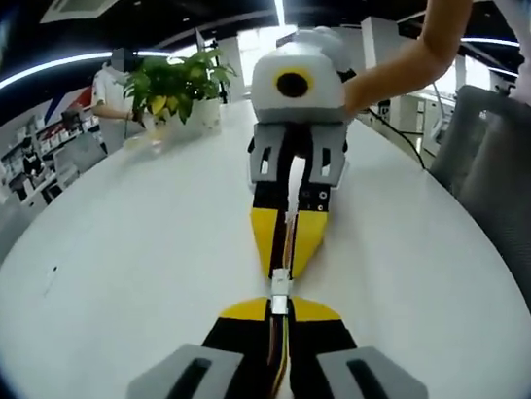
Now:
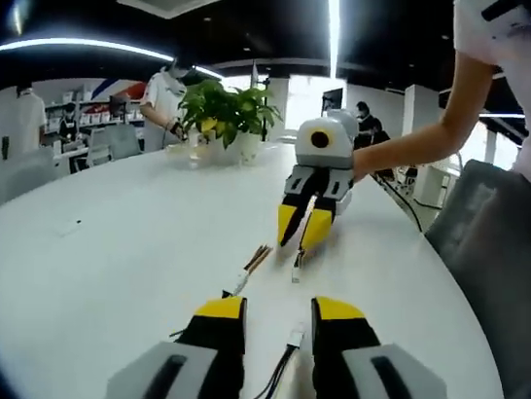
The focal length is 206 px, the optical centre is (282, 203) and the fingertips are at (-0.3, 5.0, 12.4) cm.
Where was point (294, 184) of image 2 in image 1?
[262, 159]
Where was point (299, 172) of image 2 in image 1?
[264, 136]
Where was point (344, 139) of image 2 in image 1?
[333, 78]
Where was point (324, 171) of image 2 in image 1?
[302, 131]
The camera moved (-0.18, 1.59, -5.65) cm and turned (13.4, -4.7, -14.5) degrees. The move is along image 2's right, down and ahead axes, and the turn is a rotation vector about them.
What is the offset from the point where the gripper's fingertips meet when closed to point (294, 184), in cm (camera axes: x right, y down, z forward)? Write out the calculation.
Same point in image 1: (262, 159)
Lens distortion: too large to triangulate
Depth by eye ~ 26.1 cm
Right of the camera = (x - centre x) * depth / focal length = (294 - 282) * 26.1 / 206 = 1.5 cm
Down from the camera = (y - centre y) * depth / focal length = (184 - 203) * 26.1 / 206 = -2.4 cm
From the fingertips = (right, down, depth) - fingertips = (1.5, -2.4, 26.1) - (-0.3, 5.0, 12.4) = (1.8, -7.4, 13.7) cm
Would closing now pinch that exact spot? no
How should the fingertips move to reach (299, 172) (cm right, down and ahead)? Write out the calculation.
Same point in image 1: (264, 136)
Lens distortion: too large to triangulate
Depth by eye ~ 27.5 cm
Right of the camera = (x - centre x) * depth / focal length = (299 - 282) * 27.5 / 206 = 2.3 cm
Down from the camera = (y - centre y) * depth / focal length = (172 - 203) * 27.5 / 206 = -4.1 cm
From the fingertips = (right, down, depth) - fingertips = (2.3, -4.1, 27.5) - (-0.3, 5.0, 12.4) = (2.6, -9.1, 15.1) cm
Would closing now pinch that exact spot? no
